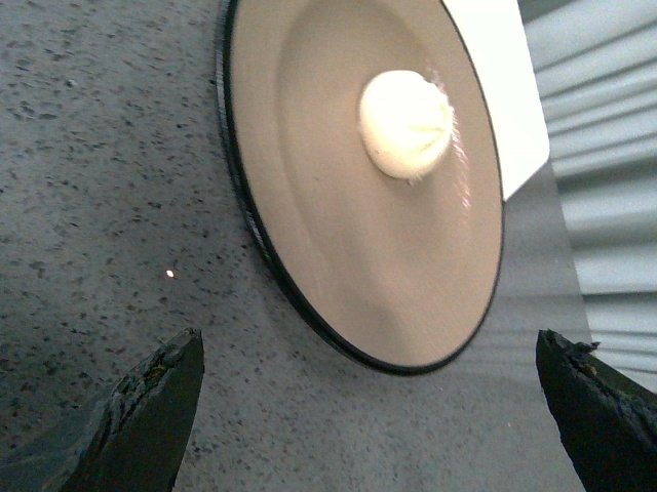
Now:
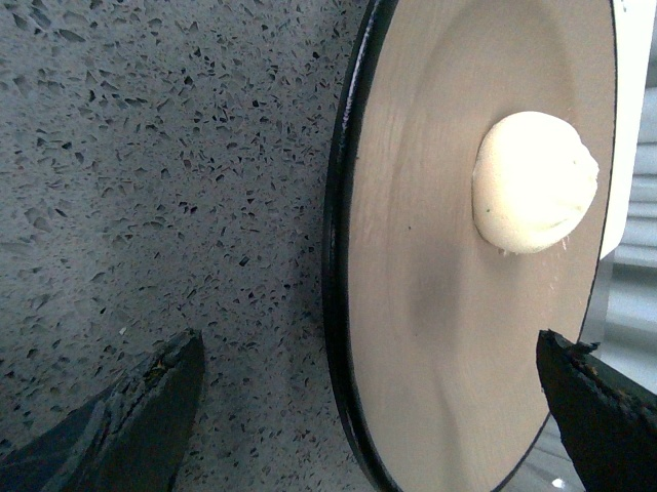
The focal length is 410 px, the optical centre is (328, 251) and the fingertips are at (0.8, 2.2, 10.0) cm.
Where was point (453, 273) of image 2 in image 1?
[369, 206]
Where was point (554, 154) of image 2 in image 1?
[408, 98]
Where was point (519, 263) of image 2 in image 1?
[431, 189]
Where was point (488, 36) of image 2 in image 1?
[333, 27]
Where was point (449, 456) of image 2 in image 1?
[402, 333]
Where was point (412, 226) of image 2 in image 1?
[318, 177]
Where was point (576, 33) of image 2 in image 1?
[407, 7]
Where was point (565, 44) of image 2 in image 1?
[401, 17]
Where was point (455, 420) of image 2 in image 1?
[403, 311]
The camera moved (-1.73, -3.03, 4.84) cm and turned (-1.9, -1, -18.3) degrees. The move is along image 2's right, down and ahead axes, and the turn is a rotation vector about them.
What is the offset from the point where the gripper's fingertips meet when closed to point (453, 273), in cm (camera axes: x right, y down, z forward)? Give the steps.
In image 1: (369, 206)
Lens distortion: small
Without the rotation = (369, 206) rotated by (1.9, 1, 18.3) degrees = (391, 209)
Shift in y = 209 − 273 = -64 px
Pixels from centre = 209 − 251 = -42 px
Depth = (focal length × move down − pixels from centre × move ahead) / shift = (410 × (-3.03) − (-42) × 4.84) / (-64) = (-1242.3 − (-203.28)) / (-64) = -1039.02 / (-64) = 16.2 cm
Right of the camera = (x − centre x) × depth / focal length = (453 − 328) × 16.2 / 410 = 4.9 cm
Down from the camera = (y − centre y) × depth / focal length = (273 − 251) × 16.2 / 410 = 0.9 cm
Offset = (right, down, depth) − fingertips = (4.9, 0.9, 16.2) − (0.8, 2.2, 10.0) = (4.1, -1.3, 6.2) cm
If I closed now, would that point be between the fingertips? no
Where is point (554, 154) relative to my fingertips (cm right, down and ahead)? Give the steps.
In image 1: (408, 98)
Lens distortion: small
Without the rotation = (408, 98) rotated by (1.9, 1, 18.3) degrees = (463, 117)
Shift in x = 463 − 554 = -91 px
Pixels from centre = 463 − 328 = 135 px
Depth = (focal length × move right − pixels from centre × move ahead) / shift = (410 × (-1.73) − 135 × 4.84) / (-91) = (-709.3 − 653.4) / (-91) = -1362.7 / (-91) = 15.0 cm
Right of the camera = (x − centre x) × depth / focal length = (554 − 328) × 15.0 / 410 = 8.3 cm
Down from the camera = (y − centre y) × depth / focal length = (154 − 251) × 15.0 / 410 = -3.5 cm
Offset = (right, down, depth) − fingertips = (8.3, -3.5, 15.0) − (0.8, 2.2, 10.0) = (7.5, -5.7, 5.0) cm
If I closed now, would that point be between the fingertips? no
